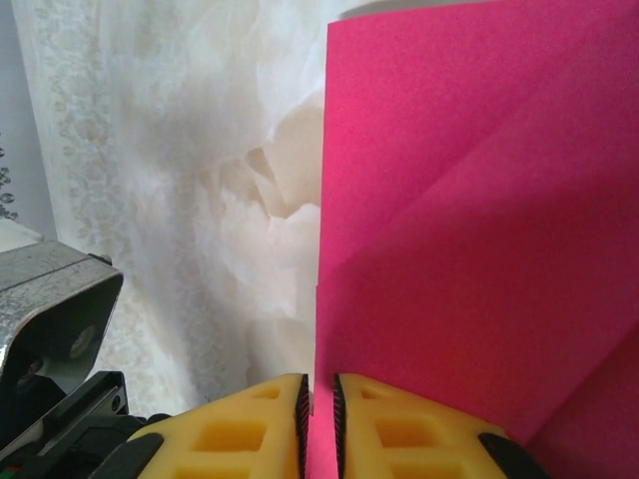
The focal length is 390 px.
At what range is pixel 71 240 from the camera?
16.65 inches

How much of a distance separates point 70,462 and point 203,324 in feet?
0.213

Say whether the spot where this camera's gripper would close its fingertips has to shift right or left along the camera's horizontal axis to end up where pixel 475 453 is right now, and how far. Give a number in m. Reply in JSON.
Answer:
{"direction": "right", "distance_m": 0.023}

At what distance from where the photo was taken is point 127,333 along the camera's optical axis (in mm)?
285

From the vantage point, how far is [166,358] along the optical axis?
22.0 centimetres

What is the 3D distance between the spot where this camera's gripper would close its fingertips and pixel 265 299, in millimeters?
40

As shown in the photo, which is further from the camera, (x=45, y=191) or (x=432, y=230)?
(x=45, y=191)

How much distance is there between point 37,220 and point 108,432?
0.516 meters

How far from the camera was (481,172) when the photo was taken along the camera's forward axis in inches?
2.45

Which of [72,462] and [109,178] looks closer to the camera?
[72,462]

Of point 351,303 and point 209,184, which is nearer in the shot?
point 351,303

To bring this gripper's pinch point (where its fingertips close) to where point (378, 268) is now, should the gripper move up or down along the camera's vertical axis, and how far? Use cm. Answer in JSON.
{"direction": "up", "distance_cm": 3.0}

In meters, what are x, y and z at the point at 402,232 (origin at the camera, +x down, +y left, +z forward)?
(-0.002, -0.016, 0.076)

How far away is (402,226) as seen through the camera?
7.6 cm

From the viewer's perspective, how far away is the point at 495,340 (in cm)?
6.6

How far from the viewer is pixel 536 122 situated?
5.5 cm

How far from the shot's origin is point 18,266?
0.095 meters

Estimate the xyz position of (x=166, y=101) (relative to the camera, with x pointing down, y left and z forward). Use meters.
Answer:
(-0.057, 0.062, 0.157)

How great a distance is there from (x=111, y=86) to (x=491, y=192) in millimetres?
219

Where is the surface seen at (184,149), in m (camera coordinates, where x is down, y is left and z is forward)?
(-0.037, 0.052, 0.152)

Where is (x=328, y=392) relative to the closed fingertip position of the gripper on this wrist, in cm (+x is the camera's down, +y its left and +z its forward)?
(0.3, -0.2, 0.7)

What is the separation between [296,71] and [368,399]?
2.97 inches

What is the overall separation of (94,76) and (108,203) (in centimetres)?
7.9

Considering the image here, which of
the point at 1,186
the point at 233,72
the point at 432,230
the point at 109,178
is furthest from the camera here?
the point at 1,186

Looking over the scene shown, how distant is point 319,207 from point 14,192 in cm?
58.0

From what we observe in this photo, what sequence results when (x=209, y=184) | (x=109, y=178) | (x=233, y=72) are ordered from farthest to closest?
(x=109, y=178)
(x=209, y=184)
(x=233, y=72)

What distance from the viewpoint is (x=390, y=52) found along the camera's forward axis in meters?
0.071
